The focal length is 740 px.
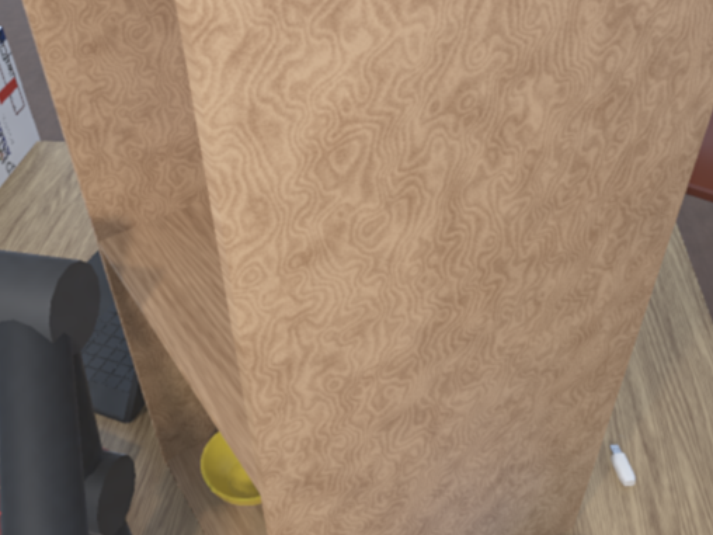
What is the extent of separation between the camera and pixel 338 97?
290 millimetres

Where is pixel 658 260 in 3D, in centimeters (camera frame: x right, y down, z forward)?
(20.5, -0.5, 53.4)

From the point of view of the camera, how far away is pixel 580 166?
0.415m

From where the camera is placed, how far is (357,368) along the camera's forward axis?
0.398m

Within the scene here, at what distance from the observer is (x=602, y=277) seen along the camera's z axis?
501 millimetres

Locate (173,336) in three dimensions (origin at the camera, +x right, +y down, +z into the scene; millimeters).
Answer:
(-131, 49, 515)

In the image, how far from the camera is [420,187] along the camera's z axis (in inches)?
13.67

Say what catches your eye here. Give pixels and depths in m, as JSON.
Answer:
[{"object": "plug", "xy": [622, 466], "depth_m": 0.800}]

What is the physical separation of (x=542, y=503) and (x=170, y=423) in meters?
0.377

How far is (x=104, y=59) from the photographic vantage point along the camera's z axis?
0.520 m

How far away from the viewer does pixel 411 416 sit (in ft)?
1.506

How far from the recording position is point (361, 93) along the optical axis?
0.969 ft

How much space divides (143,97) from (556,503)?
0.506 metres
